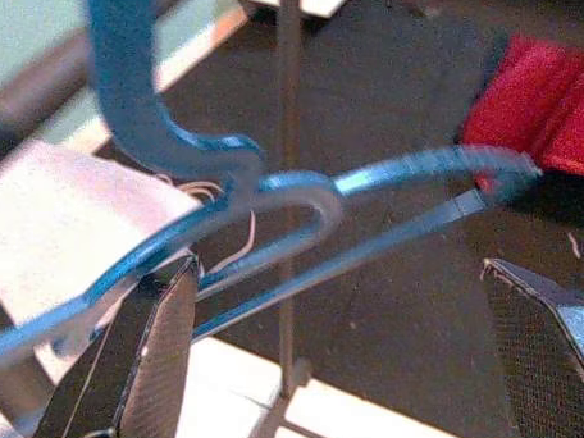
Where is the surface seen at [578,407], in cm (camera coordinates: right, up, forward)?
(4.1, -2.7, 7.3)

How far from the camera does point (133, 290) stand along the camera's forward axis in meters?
0.092

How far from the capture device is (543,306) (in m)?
0.084

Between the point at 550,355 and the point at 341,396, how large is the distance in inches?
37.80

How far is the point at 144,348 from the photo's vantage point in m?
0.078

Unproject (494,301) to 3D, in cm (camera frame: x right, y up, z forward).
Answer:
(4.2, -1.7, 10.6)

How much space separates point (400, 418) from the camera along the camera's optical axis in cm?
96.5

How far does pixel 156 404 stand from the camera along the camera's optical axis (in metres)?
0.080

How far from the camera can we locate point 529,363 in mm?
89

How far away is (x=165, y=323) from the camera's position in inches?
3.42

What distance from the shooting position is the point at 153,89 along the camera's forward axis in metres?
0.079

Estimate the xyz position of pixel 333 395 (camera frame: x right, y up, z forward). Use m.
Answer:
(0.080, -0.333, 0.988)

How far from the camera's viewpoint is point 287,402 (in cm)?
86.6

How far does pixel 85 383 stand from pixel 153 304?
0.055 ft
